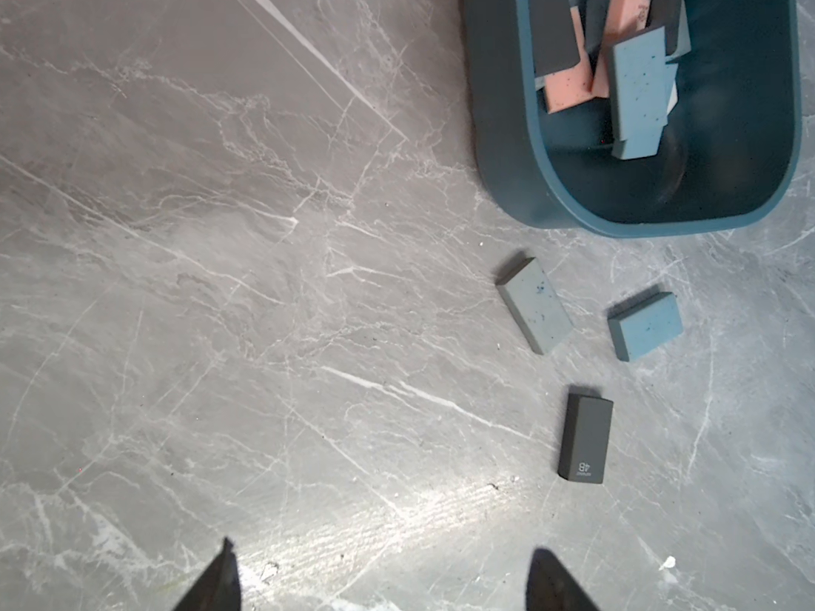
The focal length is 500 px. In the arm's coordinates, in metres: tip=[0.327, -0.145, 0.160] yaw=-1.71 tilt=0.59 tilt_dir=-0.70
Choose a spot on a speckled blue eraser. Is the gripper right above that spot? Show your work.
Speckled blue eraser: at (534, 306)
Going straight down, the gripper lands at: (283, 419)
Gap right in the picture ≈ 0.131 m
Gap up in the picture ≈ 0.049 m
Picture right, in the arm's axes = (cos(yaw), sin(yaw)) = (cos(-1.71), sin(-1.71)) = (-0.139, -0.990)
Picture up, in the arm's axes = (-sin(yaw), cos(yaw)) = (0.990, -0.139)
Move = gap right × picture right + gap up × picture up = 0.131 × (-0.139, -0.990) + 0.049 × (0.990, -0.139) = (0.030, -0.137) m
Goal = tip + move = (0.327, -0.145) + (0.030, -0.137) = (0.357, -0.282) m
Length of the move = √(0.030² + (-0.137)²) = 0.140 m
Lined up (within 0.02 m)? 0.140 ≥ 0.02, so no
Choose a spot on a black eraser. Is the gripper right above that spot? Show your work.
Black eraser: at (586, 435)
Going straight down, the gripper lands at: (283, 419)
Gap right in the picture ≈ 0.166 m
Gap up in the picture ≈ -0.019 m
Picture right, in the arm's axes = (cos(yaw), sin(yaw)) = (cos(-1.71), sin(-1.71)) = (-0.139, -0.990)
Picture up, in the arm's axes = (-sin(yaw), cos(yaw)) = (0.990, -0.139)
Move = gap right × picture right + gap up × picture up = 0.166 × (-0.139, -0.990) + (-0.019) × (0.990, -0.139) = (-0.042, -0.162) m
Goal = tip + move = (0.327, -0.145) + (-0.042, -0.162) = (0.285, -0.307) m
Length of the move = √((-0.042)² + (-0.162)²) = 0.167 m
Lined up (within 0.02 m)? 0.167 ≥ 0.02, so no
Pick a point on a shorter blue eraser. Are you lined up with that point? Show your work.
Shorter blue eraser: at (645, 324)
Going straight down, the gripper lands at: (283, 419)
Gap right in the picture ≈ 0.208 m
Gap up in the picture ≈ 0.039 m
Picture right, in the arm's axes = (cos(yaw), sin(yaw)) = (cos(-1.71), sin(-1.71)) = (-0.139, -0.990)
Picture up, in the arm's axes = (-sin(yaw), cos(yaw)) = (0.990, -0.139)
Move = gap right × picture right + gap up × picture up = 0.208 × (-0.139, -0.990) + 0.039 × (0.990, -0.139) = (0.010, -0.211) m
Goal = tip + move = (0.327, -0.145) + (0.010, -0.211) = (0.337, -0.356) m
Length of the move = √(0.010² + (-0.211)²) = 0.211 m
Lined up (within 0.02 m)? 0.211 ≥ 0.02, so no
